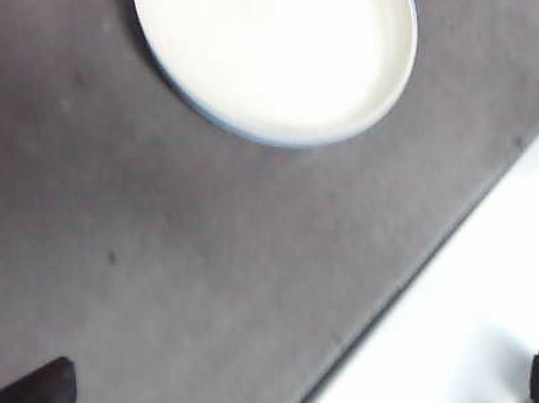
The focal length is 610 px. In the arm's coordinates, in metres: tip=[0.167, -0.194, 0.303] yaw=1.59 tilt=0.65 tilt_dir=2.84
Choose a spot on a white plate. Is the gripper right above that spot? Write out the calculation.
White plate: at (274, 15)
Going straight down, the gripper lands at: (204, 382)
Gap right in the image ≈ 0.039 m
Gap up in the image ≈ 0.256 m
Image right, in the arm's axes = (cos(yaw), sin(yaw)) = (cos(1.59), sin(1.59)) = (-0.019, 1.000)
Image up, in the arm's axes = (-sin(yaw), cos(yaw)) = (-1.000, -0.019)
Move = gap right × image right + gap up × image up = 0.039 × (-0.019, 1.000) + 0.256 × (-1.000, -0.019) = (-0.257, 0.034) m
Goal = tip + move = (0.167, -0.194) + (-0.257, 0.034) = (-0.090, -0.160) m
Length of the move = √((-0.257)² + 0.034²) = 0.259 m
Lined up (within 0.02 m)? 0.259 ≥ 0.02, so no
